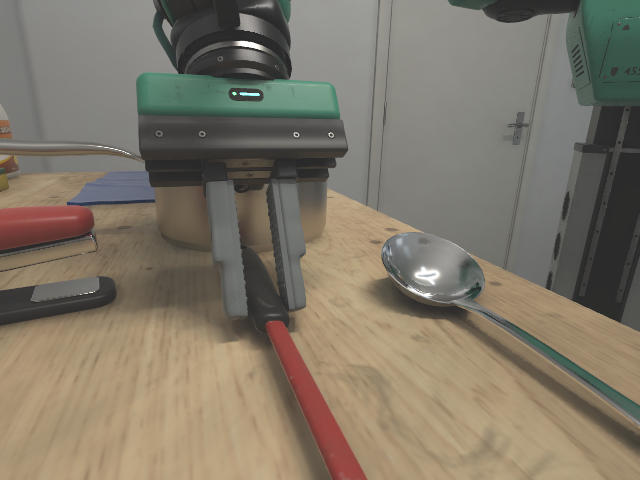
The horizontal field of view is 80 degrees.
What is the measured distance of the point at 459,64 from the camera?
161.4 cm

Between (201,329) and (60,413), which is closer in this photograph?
(60,413)

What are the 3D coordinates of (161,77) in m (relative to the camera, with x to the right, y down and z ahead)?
(-0.082, -0.085, 0.199)

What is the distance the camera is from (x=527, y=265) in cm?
209.4

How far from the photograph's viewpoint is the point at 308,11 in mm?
1355

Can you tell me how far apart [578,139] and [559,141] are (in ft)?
0.424

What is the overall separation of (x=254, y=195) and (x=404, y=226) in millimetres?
190

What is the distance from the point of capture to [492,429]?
144mm

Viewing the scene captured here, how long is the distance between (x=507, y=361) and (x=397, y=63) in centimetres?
155.3

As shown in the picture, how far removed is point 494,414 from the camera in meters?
0.151

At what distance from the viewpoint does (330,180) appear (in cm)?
156.6

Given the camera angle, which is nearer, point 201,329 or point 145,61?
point 201,329

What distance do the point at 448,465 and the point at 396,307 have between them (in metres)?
0.115

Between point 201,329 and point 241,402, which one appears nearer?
point 241,402

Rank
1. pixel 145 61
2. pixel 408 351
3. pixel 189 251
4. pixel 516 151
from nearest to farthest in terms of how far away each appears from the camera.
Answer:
pixel 408 351 < pixel 189 251 < pixel 145 61 < pixel 516 151

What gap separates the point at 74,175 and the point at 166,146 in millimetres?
680

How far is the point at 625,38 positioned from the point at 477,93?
1.217 m

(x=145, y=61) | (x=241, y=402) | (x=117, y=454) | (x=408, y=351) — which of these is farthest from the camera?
(x=145, y=61)

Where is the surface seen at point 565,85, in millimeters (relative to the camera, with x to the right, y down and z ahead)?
(1177, -740, 1830)

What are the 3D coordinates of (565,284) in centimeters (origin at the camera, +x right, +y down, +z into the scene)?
(54.6, 9.9, 85.0)

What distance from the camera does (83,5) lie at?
1.142 meters

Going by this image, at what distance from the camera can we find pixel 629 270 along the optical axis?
789mm

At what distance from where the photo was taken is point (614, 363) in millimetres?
186
